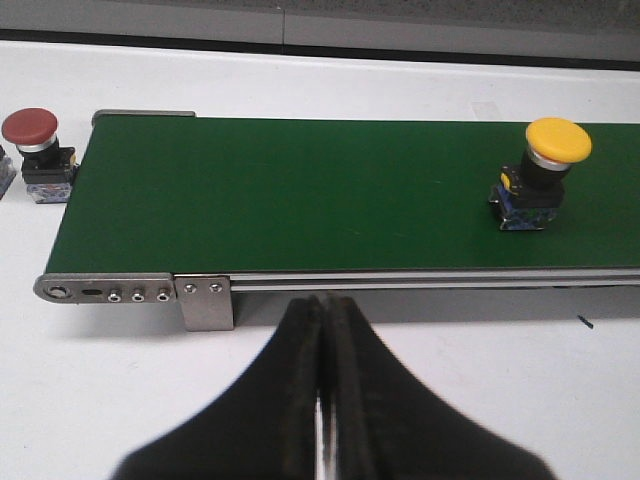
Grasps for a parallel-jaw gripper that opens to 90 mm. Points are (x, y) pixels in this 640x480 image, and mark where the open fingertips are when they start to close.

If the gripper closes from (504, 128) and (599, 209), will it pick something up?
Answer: Yes

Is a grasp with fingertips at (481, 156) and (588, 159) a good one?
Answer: Yes

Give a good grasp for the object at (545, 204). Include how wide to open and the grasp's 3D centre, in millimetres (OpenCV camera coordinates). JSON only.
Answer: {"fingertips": [[499, 134], [576, 213]], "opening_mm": 77, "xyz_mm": [142, -31, 325]}

